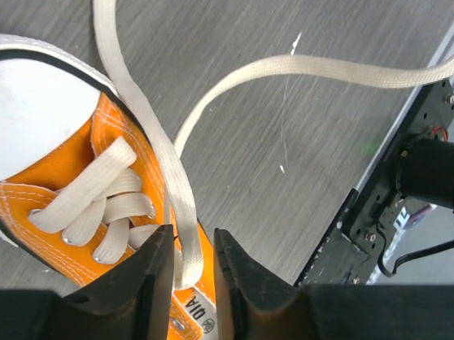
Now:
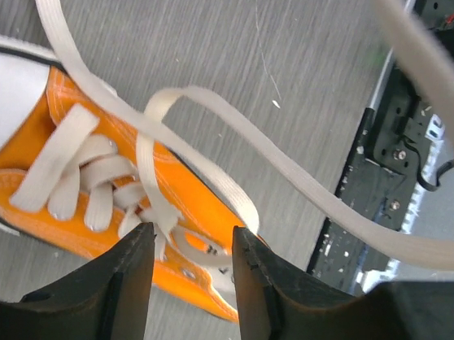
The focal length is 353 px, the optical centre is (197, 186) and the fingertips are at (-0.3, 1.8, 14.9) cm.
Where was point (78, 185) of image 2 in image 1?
[101, 216]
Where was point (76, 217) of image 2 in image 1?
[87, 246]
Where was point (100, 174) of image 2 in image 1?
[123, 209]
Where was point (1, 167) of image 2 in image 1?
[30, 182]
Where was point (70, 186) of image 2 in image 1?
[93, 216]
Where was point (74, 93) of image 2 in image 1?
[118, 124]
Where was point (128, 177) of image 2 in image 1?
[145, 217]
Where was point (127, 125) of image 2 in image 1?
[158, 168]
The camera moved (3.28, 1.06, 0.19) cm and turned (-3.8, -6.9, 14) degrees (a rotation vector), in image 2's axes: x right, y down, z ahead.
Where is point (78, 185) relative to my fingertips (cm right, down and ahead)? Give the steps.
Match in image 1: (101, 216)
Lens distortion: small
With the camera's turn undone = (101, 216) rotated by (3.8, 6.9, -14) degrees = (152, 209)
Disparity in x = 152 - 78 = 74 px
Pixels from centre = 152 - 197 = -45 px
Depth = (focal length * move right - pixels from centre * move ahead) / disparity = (353 * 3.28 - (-45) * 0.19) / 74 = (1157.84 - (-8.55)) / 74 = 1166.39 / 74 = 15.8 cm
Right of the camera = (x - centre x) * depth / focal length = (78 - 197) * 15.8 / 353 = -5.3 cm
Down from the camera = (y - centre y) * depth / focal length = (185 - 186) * 15.8 / 353 = 0.0 cm
Offset = (right, down, depth) - fingertips = (-5.3, 0.0, 15.8) - (-0.3, 1.8, 14.9) = (-5.0, -1.8, 0.9) cm
Between the fingers? no
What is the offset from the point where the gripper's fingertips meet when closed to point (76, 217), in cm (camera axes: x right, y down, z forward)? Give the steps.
Match in image 1: (87, 246)
Lens distortion: small
With the camera's turn undone = (87, 246) rotated by (3.8, 6.9, -14) degrees = (147, 240)
Disparity in x = 147 - 76 = 71 px
Pixels from centre = 147 - 197 = -50 px
Depth = (focal length * move right - pixels from centre * move ahead) / disparity = (353 * 3.28 - (-50) * 0.19) / 71 = (1157.84 - (-9.5)) / 71 = 1167.34 / 71 = 16.4 cm
Right of the camera = (x - centre x) * depth / focal length = (76 - 197) * 16.4 / 353 = -5.6 cm
Down from the camera = (y - centre y) * depth / focal length = (217 - 186) * 16.4 / 353 = 1.4 cm
Offset = (right, down, depth) - fingertips = (-5.6, 1.4, 16.4) - (-0.3, 1.8, 14.9) = (-5.3, -0.4, 1.5) cm
Between the fingers? no
